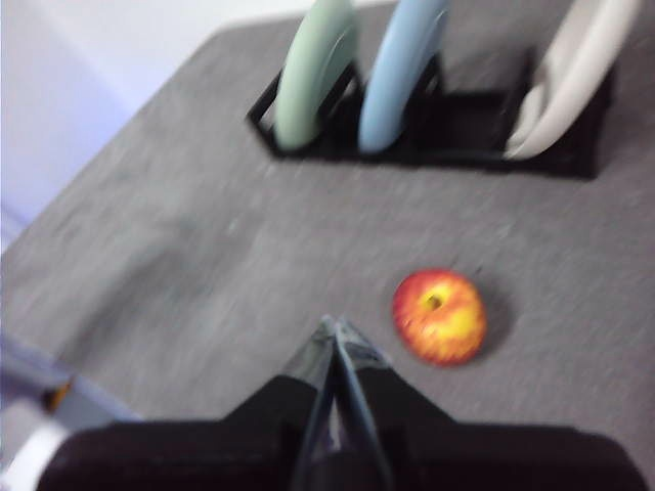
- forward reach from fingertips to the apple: 17.7 cm
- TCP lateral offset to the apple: 7.7 cm to the right
